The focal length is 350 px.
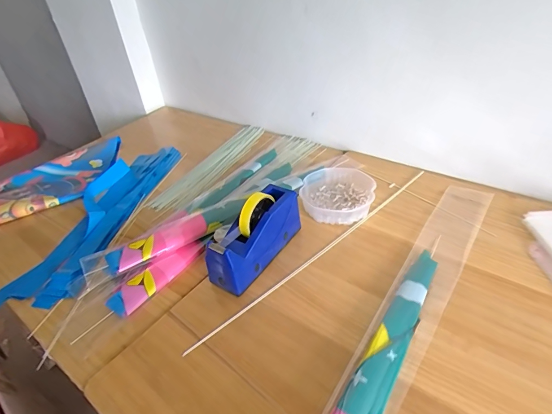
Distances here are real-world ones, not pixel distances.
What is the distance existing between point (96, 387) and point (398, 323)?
17.50 inches

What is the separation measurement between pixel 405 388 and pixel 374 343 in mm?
62

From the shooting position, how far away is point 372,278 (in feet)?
2.035

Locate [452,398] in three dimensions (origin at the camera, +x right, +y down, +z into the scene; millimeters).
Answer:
(221, 240, 442)

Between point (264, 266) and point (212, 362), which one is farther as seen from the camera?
point (264, 266)

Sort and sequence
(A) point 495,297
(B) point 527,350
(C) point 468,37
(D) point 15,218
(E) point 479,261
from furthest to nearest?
(D) point 15,218, (C) point 468,37, (E) point 479,261, (A) point 495,297, (B) point 527,350

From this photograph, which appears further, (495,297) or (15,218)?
(15,218)

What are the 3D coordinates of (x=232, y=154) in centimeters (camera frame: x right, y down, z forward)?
(-12.8, -15.5, 103.6)

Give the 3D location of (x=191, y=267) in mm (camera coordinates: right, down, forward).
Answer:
(-161, 116, 677)

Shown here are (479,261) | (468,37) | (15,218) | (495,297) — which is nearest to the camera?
(495,297)

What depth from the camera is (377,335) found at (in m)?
0.491

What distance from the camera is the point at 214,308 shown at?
23.28 inches

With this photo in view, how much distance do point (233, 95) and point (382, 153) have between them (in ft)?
1.913

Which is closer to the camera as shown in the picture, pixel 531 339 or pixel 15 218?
pixel 531 339

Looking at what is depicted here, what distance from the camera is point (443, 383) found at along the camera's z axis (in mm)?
455

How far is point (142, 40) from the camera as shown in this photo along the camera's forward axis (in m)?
1.294

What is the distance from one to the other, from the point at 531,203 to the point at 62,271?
3.115ft

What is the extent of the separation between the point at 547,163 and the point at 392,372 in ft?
1.815

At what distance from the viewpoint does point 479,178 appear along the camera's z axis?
78.6 centimetres

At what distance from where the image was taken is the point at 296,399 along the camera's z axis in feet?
1.554

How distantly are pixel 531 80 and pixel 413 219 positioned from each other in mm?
356

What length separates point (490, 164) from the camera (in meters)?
0.768

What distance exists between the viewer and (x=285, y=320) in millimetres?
561
